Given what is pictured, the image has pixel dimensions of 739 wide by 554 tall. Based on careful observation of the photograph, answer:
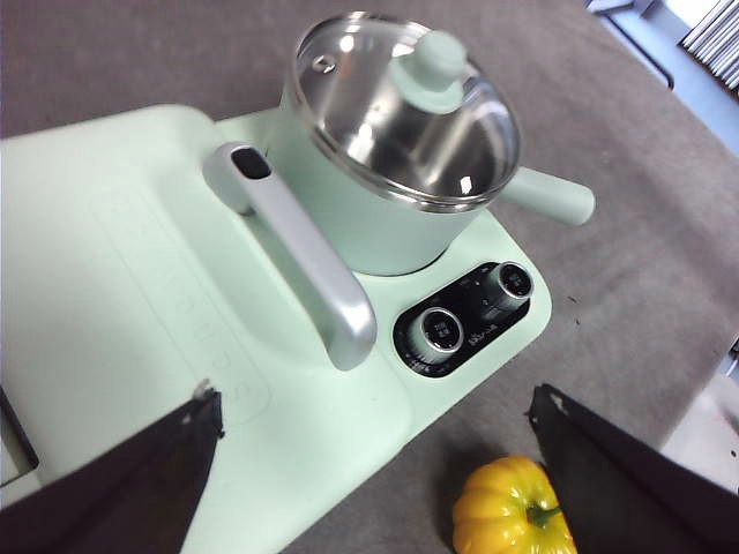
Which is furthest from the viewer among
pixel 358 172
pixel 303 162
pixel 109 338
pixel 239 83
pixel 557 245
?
pixel 557 245

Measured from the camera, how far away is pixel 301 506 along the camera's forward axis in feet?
0.811

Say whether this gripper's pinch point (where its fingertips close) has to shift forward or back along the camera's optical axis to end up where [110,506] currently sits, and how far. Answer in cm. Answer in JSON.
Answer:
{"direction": "back", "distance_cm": 4.3}

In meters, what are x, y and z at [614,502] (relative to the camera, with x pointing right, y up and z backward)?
(0.039, -0.037, -0.087)

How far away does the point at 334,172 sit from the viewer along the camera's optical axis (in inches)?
11.69

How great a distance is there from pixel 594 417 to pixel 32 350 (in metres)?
0.240

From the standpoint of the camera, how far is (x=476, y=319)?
38.1 centimetres

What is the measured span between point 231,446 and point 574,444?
0.619 feet

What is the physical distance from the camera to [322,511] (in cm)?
25.4

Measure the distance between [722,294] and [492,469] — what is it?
42.2 centimetres

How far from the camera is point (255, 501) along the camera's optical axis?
0.240 m

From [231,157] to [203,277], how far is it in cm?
6.7

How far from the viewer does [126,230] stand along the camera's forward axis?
0.921 ft

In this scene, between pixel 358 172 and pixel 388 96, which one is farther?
pixel 388 96

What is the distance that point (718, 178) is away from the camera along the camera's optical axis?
2.430ft

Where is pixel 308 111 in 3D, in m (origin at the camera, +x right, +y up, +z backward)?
(-0.039, 0.093, -0.293)

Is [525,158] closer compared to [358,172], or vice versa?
[358,172]

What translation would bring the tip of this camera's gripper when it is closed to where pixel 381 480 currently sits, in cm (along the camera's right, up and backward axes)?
(0.1, -10.8, -23.3)

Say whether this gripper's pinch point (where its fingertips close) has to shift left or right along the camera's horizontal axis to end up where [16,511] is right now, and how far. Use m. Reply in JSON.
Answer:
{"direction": "left", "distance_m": 0.053}

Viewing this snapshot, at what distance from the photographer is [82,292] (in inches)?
10.12

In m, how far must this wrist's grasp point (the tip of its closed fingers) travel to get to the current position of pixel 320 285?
0.149

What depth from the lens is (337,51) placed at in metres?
0.331

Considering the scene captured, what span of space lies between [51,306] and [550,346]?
1.258 ft

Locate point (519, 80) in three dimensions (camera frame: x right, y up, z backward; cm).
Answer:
(18.1, 25.4, -67.5)

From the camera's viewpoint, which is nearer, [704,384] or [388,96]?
[388,96]

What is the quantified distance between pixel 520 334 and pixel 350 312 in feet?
0.576

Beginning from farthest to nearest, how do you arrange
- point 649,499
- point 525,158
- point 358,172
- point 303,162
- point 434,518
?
point 525,158 > point 434,518 > point 303,162 > point 358,172 > point 649,499
